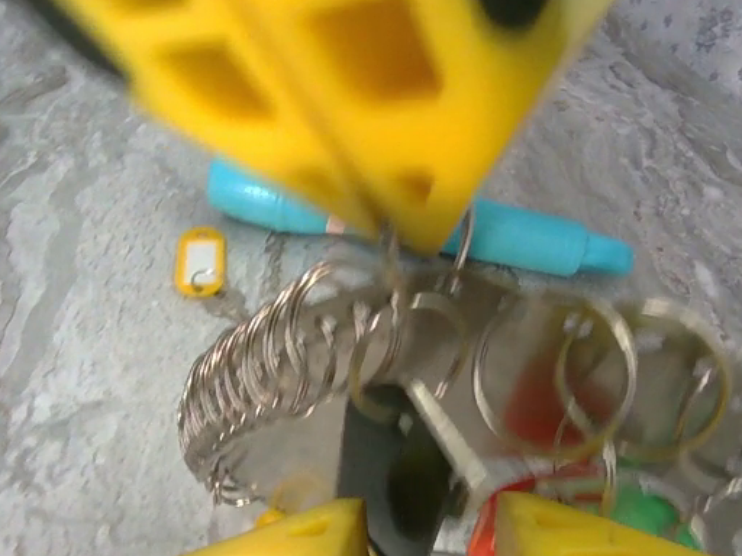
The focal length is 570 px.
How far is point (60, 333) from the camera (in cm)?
23.8
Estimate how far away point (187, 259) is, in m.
0.28
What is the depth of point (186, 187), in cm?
31.2
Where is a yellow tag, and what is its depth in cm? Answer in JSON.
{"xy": [200, 249], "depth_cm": 28.1}
